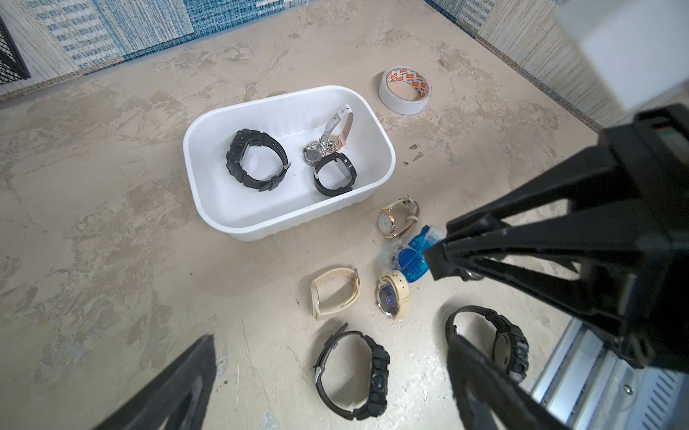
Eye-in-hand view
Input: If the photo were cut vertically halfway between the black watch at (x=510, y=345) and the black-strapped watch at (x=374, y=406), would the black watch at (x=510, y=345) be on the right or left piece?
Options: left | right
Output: right
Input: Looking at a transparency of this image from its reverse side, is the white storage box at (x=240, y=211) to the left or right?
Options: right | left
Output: right
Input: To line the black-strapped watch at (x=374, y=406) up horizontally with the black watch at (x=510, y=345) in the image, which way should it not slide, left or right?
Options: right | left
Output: left
